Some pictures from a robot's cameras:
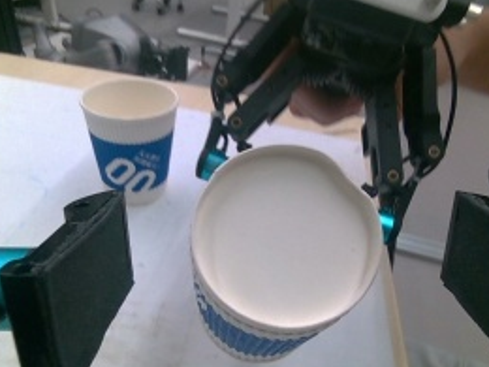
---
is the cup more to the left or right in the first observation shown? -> left
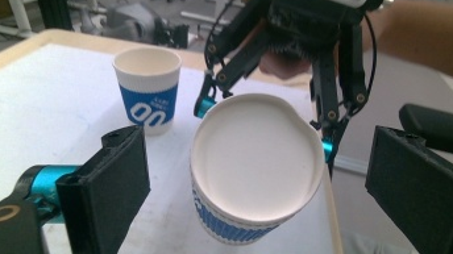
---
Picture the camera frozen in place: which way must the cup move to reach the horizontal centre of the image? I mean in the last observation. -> right
